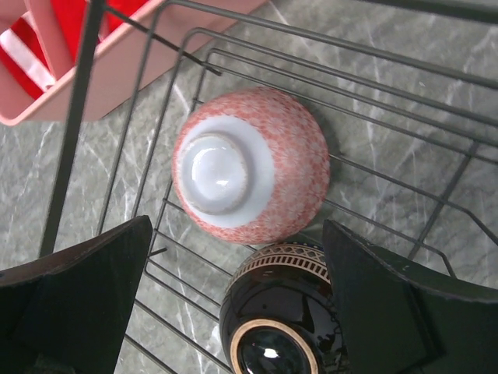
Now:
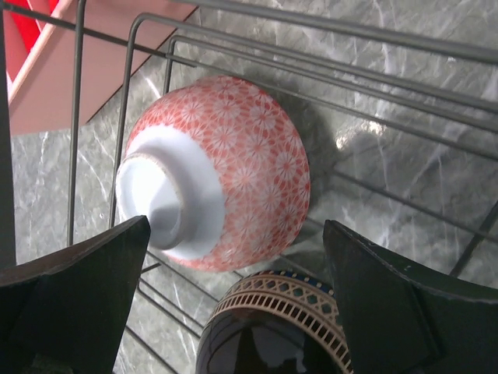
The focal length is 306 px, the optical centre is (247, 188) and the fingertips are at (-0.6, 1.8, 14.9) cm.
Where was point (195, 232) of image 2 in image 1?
[249, 199]
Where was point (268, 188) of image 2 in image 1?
[306, 166]
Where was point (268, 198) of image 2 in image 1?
[305, 174]
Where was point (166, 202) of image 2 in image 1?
[230, 171]
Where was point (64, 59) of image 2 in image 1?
[120, 54]
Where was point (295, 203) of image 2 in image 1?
[319, 183]
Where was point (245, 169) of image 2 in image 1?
[291, 150]
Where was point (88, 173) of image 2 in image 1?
[95, 165]
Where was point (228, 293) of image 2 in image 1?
[247, 261]
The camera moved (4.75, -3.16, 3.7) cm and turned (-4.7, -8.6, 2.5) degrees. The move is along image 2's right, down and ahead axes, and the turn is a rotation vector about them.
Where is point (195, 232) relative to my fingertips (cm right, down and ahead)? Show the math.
Same point in image 1: (249, 199)
Lens distortion: small
Without the rotation = (249, 199) rotated by (4.7, 8.6, -2.5) degrees = (295, 173)
Parallax in x = 295 - 195 = 100 px
Pixels from centre = 295 - 247 = 48 px
Depth = (focal length · move right - pixels from centre · move ahead) / parallax = (306 · 4.75 - 48 · 3.7) / 100 = (1453.5 - 177.6) / 100 = 1275.9 / 100 = 12.8 cm
Right of the camera = (x - centre x) · depth / focal length = (195 - 247) · 12.8 / 306 = -2.2 cm
Down from the camera = (y - centre y) · depth / focal length = (232 - 188) · 12.8 / 306 = 1.8 cm
Offset = (right, down, depth) - fingertips = (-2.2, 1.8, 12.8) - (-0.6, 1.8, 14.9) = (-1.6, 0.0, -2.1) cm
Between the fingers? maybe
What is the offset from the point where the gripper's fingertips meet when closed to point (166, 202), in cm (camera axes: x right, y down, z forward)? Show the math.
Same point in image 1: (230, 171)
Lens distortion: small
Without the rotation = (230, 171) rotated by (4.7, 8.6, -2.5) degrees = (275, 145)
Parallax in x = 275 - 166 = 109 px
Pixels from centre = 275 - 247 = 28 px
Depth = (focal length · move right - pixels from centre · move ahead) / parallax = (306 · 4.75 - 28 · 3.7) / 109 = (1453.5 - 103.6) / 109 = 1349.9 / 109 = 12.4 cm
Right of the camera = (x - centre x) · depth / focal length = (166 - 247) · 12.4 / 306 = -3.3 cm
Down from the camera = (y - centre y) · depth / focal length = (202 - 188) · 12.4 / 306 = 0.6 cm
Offset = (right, down, depth) - fingertips = (-3.3, 0.6, 12.4) - (-0.6, 1.8, 14.9) = (-2.7, -1.2, -2.5) cm
Between the fingers? no
